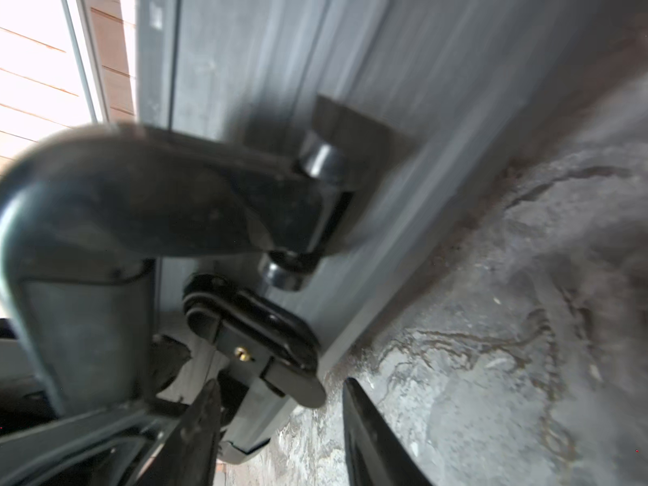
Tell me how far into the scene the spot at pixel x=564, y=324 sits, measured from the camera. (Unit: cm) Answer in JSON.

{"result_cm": 11.0}

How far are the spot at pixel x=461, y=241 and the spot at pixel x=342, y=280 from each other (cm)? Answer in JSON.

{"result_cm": 9.3}

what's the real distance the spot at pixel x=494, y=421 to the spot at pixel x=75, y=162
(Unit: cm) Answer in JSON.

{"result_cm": 16.0}

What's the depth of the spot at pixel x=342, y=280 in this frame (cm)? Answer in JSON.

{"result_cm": 9.1}

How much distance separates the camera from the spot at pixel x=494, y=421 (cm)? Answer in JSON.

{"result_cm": 12.4}

